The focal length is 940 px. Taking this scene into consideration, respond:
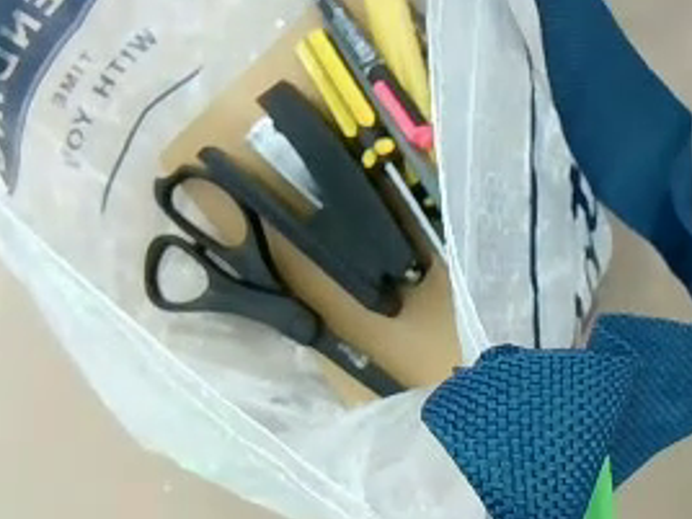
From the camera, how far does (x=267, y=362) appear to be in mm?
465

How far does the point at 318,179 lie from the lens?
1.374 ft

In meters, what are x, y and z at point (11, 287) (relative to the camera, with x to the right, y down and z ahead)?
(-0.211, 0.016, 0.563)

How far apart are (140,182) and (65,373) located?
13.3 cm

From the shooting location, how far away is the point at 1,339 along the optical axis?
56.1 centimetres

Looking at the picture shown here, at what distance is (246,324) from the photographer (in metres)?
0.475

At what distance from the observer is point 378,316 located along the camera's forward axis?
1.456 ft

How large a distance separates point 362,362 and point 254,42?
0.174 meters

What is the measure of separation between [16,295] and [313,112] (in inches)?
9.84

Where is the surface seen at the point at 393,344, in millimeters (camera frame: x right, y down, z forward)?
(22, 40, 441)

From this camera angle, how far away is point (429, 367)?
0.431 m

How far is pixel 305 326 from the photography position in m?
0.439

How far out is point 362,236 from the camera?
1.357ft

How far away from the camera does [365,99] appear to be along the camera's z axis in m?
0.422

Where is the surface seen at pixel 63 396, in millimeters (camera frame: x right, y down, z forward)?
(-169, 78, 533)
